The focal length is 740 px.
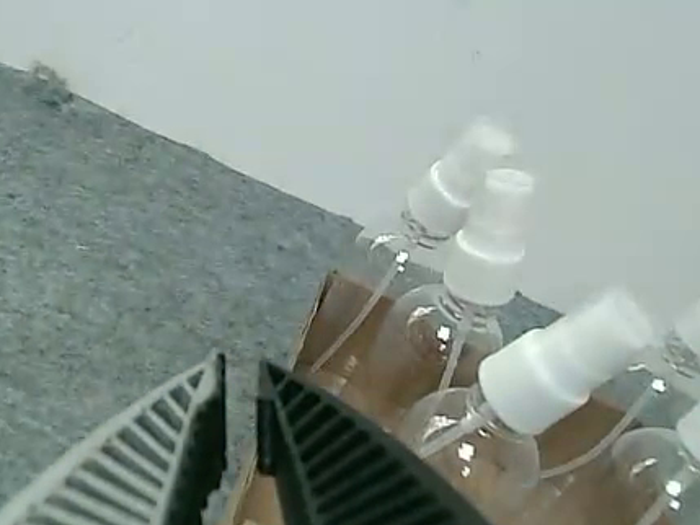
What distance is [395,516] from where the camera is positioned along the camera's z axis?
9.5 centimetres

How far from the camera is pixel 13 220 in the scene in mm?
393

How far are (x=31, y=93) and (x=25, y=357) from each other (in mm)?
247

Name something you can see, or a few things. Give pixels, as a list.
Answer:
- box (330, 326)

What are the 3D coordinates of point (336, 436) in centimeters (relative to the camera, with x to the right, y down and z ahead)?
(-0.2, 2.7, 11.2)

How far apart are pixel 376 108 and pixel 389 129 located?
0.02 metres

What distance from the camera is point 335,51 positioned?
492 millimetres

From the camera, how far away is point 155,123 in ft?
1.79

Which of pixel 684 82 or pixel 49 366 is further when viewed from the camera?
pixel 684 82

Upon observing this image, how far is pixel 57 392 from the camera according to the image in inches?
12.53

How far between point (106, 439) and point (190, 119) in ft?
1.51

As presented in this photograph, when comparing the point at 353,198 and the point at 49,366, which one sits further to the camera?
the point at 353,198

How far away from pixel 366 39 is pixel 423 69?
0.04 metres

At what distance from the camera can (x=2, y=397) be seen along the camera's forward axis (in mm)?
306

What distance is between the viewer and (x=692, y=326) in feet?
0.96

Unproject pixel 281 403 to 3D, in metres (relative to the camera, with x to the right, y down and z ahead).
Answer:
(-0.011, 0.024, 0.122)

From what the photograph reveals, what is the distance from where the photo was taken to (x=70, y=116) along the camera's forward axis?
0.50 metres
